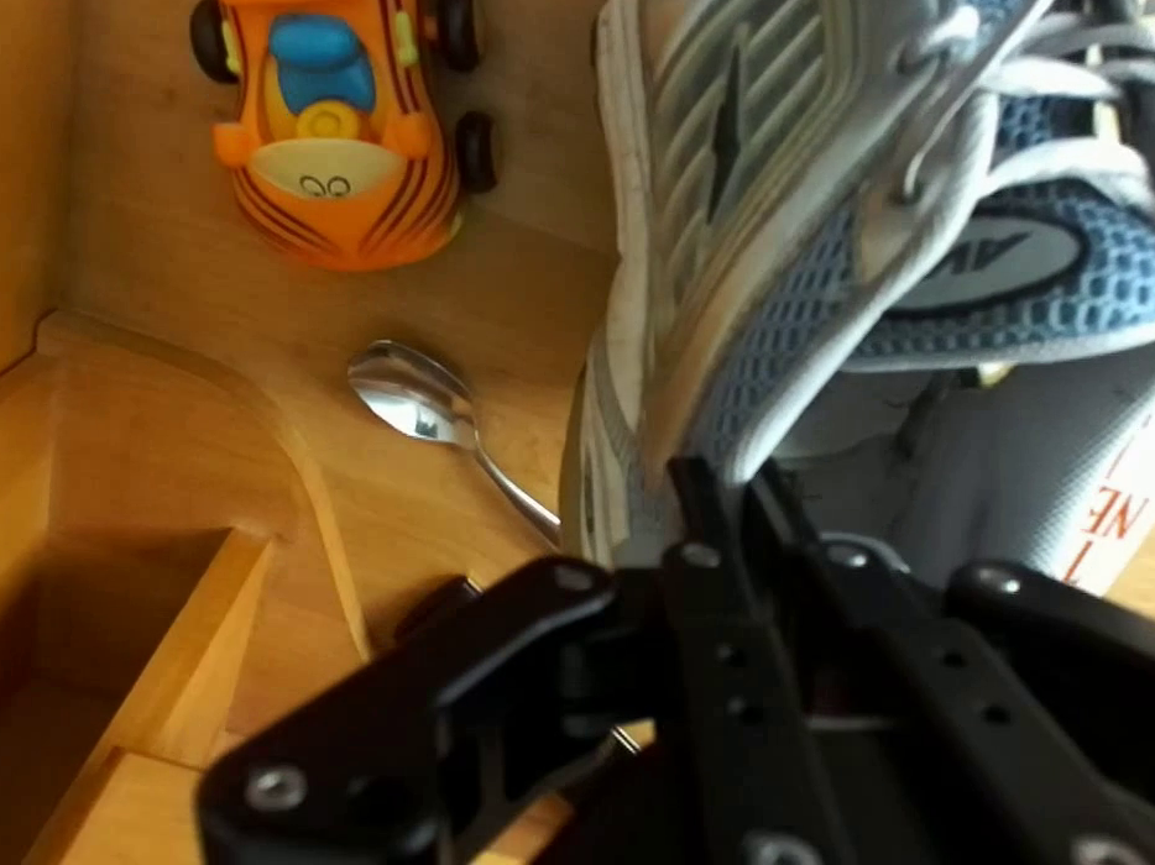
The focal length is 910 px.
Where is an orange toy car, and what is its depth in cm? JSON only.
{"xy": [350, 171], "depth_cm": 29.4}
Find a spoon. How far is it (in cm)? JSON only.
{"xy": [404, 384], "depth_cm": 37.9}
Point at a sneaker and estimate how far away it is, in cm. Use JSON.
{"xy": [921, 307], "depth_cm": 16.1}
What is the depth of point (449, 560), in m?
0.445
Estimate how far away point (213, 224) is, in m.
0.371
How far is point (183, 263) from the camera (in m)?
0.381
